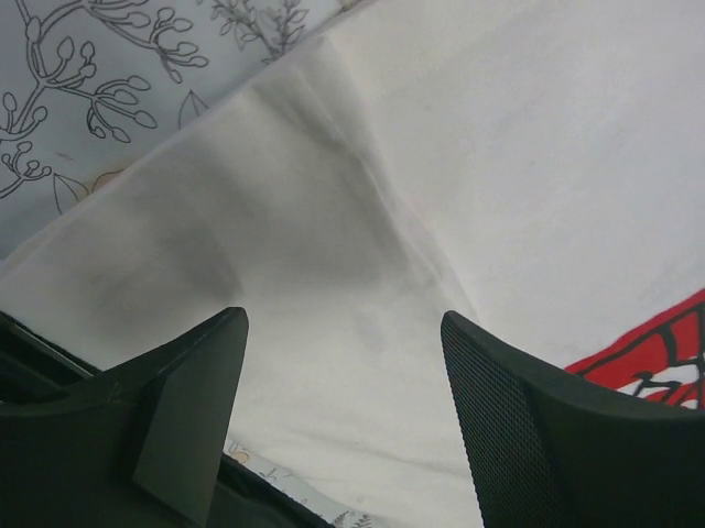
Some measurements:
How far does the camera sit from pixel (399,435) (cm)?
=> Close to 24.1 cm.
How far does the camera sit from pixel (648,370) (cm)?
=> Close to 27.1 cm.
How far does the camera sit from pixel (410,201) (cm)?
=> Close to 15.9 cm.
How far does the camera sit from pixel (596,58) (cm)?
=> Close to 14.6 cm.
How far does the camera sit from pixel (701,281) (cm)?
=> Close to 23.3 cm.
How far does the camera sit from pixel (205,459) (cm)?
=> Close to 11.1 cm.
